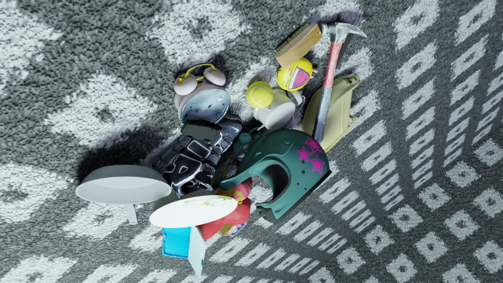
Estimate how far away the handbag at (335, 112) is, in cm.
109.5
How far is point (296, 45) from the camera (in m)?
0.80
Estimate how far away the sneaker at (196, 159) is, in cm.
85.8
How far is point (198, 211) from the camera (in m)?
0.93
